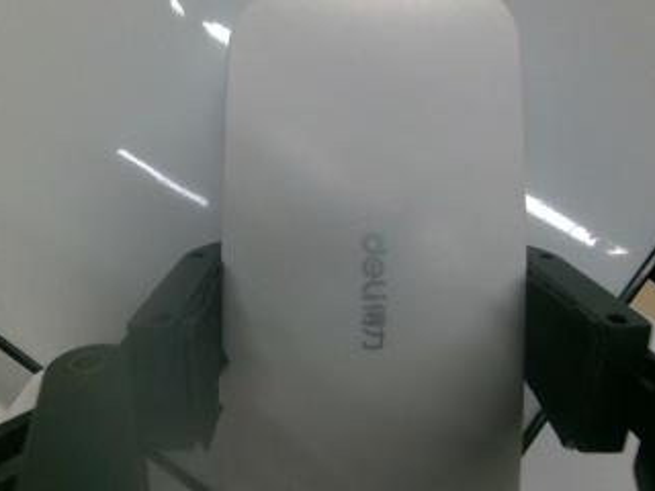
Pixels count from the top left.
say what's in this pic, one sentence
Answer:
Two dark gripper fingers hold a pale, round-cornered rectangular object with a grey deli logo, above a glossy whitish surface with light reflections.
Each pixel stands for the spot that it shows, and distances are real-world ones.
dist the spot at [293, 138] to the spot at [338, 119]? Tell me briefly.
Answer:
It's about 1 cm.
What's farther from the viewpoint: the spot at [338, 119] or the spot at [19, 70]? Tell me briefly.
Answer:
It's the spot at [19, 70].
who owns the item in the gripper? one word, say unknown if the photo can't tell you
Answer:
Unknown
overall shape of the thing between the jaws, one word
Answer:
Rectangular
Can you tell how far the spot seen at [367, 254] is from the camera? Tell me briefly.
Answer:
The spot seen at [367, 254] sits about 9 cm away.
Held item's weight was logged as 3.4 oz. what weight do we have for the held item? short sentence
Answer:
The held item weighs 3.4 oz.
